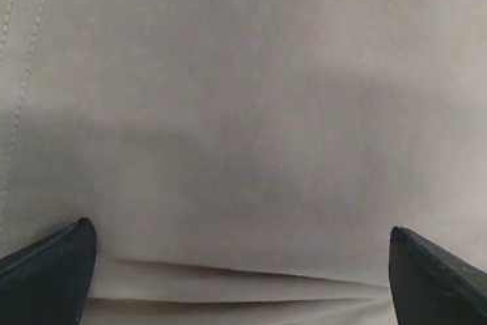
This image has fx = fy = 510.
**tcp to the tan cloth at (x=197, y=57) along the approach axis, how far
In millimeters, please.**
37 millimeters

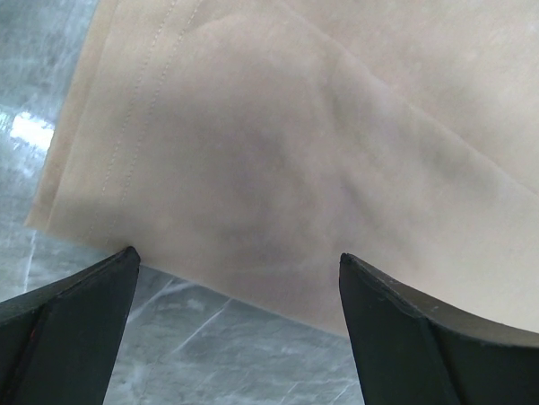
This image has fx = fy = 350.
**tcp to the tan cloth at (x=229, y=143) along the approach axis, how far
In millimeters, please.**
32 millimeters

